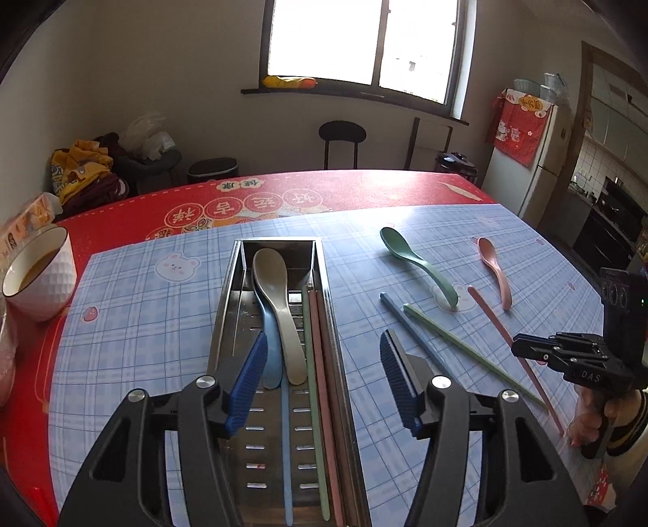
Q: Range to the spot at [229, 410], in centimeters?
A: 7 centimeters
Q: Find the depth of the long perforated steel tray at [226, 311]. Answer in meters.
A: 0.19 meters
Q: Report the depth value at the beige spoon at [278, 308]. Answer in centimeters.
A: 22 centimeters
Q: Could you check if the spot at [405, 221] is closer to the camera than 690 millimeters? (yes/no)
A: Yes
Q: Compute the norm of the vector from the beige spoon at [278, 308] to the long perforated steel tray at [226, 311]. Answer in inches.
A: 2 inches
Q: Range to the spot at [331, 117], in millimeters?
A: 1131 millimeters
